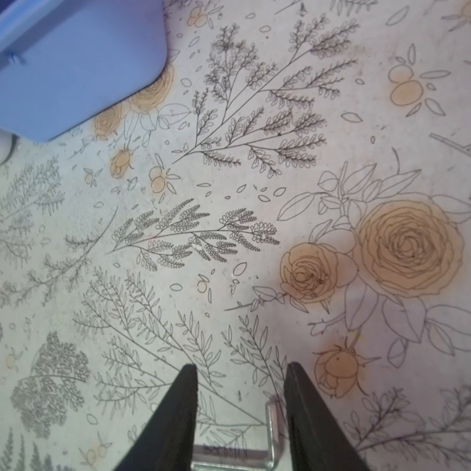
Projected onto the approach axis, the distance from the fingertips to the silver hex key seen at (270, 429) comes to 0.6cm.
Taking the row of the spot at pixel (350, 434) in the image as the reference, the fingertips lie above it.
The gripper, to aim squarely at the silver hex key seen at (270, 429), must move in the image down.
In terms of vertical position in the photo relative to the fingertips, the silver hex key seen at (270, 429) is further down.
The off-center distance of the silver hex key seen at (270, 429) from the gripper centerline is 1.4cm to the right.
